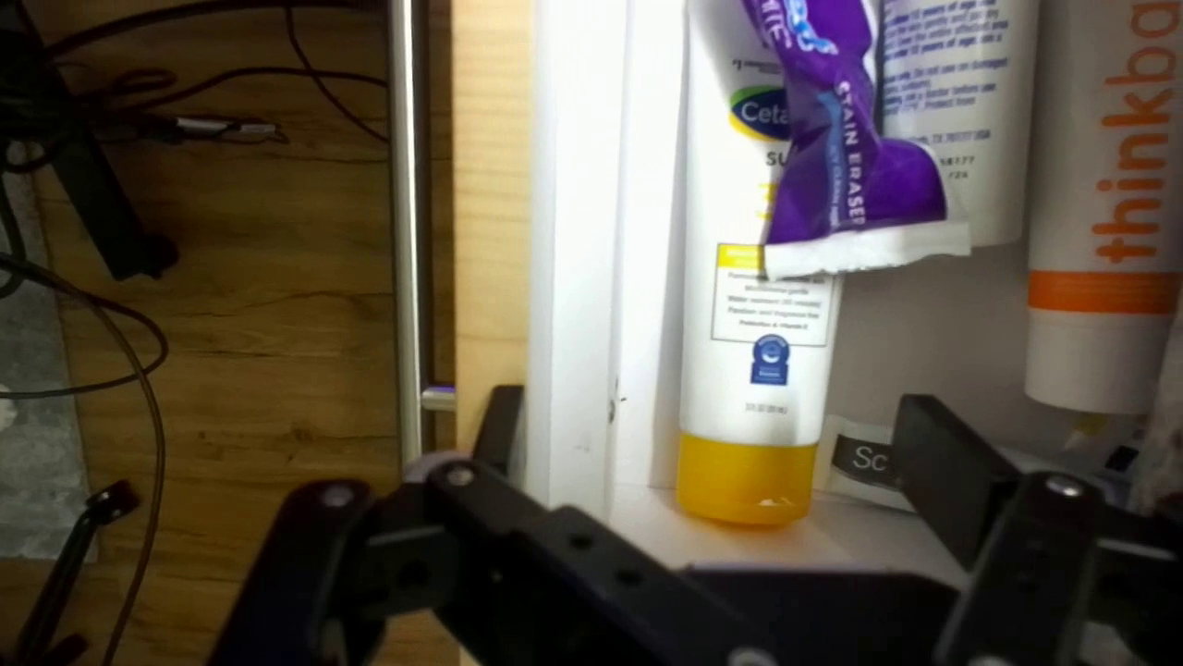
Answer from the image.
If you swept your eyes down from the top edge of the picture, which of the yellow cap near <745, 480> or the purple packet near <837, 177> would you come to first?
Answer:
the purple packet
Which way should the camera pan to push the purple packet near <837, 177> out of the frame as quickly as possible: left or right?
Answer:
left
